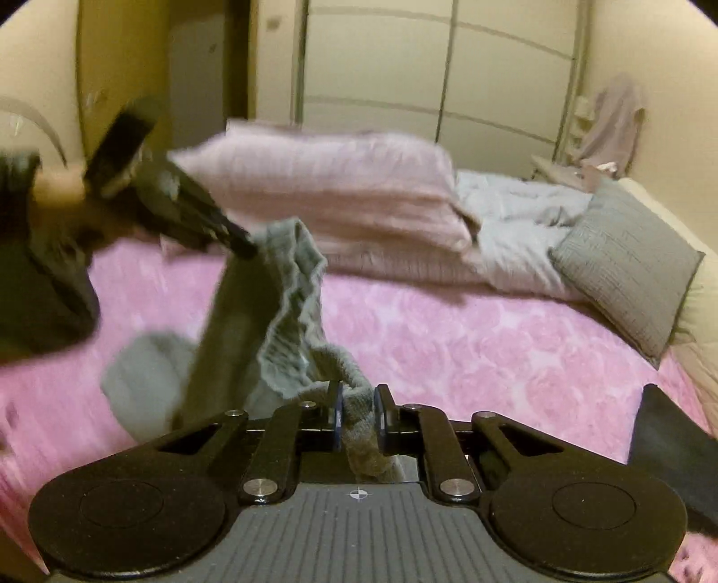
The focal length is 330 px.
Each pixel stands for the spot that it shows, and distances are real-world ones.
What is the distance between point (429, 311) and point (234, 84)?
2490 mm

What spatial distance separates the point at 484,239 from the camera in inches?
27.36

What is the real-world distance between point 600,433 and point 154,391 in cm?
74.4

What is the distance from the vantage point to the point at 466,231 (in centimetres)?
64.0

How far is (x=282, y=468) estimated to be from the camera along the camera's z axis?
0.210 feet

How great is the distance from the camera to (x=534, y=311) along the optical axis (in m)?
0.680

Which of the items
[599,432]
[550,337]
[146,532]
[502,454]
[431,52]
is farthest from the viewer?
[431,52]

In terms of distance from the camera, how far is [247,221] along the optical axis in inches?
28.68

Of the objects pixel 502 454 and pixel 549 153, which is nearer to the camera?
pixel 502 454

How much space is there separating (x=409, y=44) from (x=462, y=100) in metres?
0.430

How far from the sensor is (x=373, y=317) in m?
0.635

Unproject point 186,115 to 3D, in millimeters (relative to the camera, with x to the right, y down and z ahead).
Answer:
(-1372, -1624, 2117)

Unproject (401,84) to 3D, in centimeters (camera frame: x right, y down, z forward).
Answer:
(26.2, -126.4, 150.8)

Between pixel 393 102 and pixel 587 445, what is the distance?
182.6 cm

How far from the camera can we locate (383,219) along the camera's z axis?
0.670m

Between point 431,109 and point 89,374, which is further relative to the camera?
point 431,109

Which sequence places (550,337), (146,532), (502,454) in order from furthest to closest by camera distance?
(550,337)
(502,454)
(146,532)

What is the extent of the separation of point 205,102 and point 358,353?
2.581 metres

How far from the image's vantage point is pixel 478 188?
2.896 ft

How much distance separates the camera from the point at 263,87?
1.529 metres

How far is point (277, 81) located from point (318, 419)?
1995mm

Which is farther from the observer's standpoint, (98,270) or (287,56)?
(287,56)

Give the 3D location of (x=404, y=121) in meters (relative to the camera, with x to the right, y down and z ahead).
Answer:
(0.279, -1.084, 1.632)
